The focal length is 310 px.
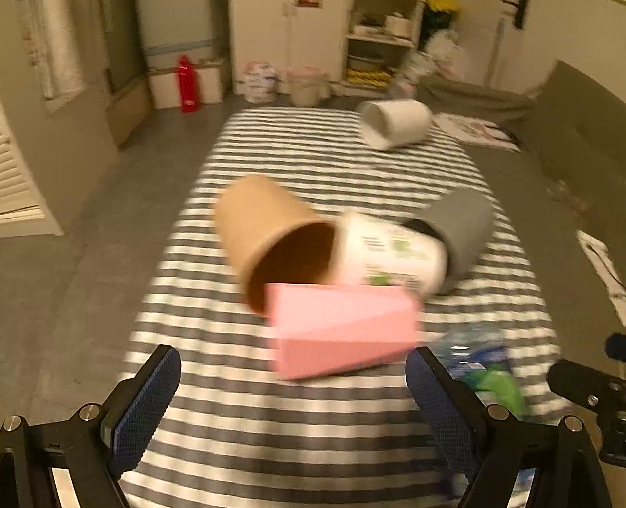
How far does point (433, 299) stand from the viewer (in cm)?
26.1

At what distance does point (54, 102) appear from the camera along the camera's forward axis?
750mm

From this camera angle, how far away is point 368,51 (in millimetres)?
1783

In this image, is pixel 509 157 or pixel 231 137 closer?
pixel 231 137

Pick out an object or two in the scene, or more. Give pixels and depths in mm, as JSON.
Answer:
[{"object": "grey cup", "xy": [463, 224], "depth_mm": 233}, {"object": "brown paper cup", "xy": [274, 239], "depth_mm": 182}, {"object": "striped table", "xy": [255, 447], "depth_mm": 169}, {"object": "white printed cup", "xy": [390, 248], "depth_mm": 215}, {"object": "pink faceted cup", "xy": [343, 329], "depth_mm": 176}, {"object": "red bottle", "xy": [188, 85], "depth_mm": 1550}]

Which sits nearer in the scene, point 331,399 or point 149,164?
point 331,399

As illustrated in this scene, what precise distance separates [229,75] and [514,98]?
1.721m

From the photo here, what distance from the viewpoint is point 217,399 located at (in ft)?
0.621

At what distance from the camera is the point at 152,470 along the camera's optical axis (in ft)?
0.482

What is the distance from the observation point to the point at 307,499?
14.7 centimetres

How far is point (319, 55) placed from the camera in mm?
1664

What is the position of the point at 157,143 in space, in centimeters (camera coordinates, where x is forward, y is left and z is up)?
(140.1, 81.3, 60.0)

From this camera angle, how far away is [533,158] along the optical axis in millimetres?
943

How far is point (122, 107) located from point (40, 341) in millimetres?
1336

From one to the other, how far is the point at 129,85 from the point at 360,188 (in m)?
1.796

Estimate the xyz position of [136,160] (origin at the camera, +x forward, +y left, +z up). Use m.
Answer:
(1.291, 0.869, 0.479)

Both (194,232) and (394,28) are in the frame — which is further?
(394,28)

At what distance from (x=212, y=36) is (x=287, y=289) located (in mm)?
1916
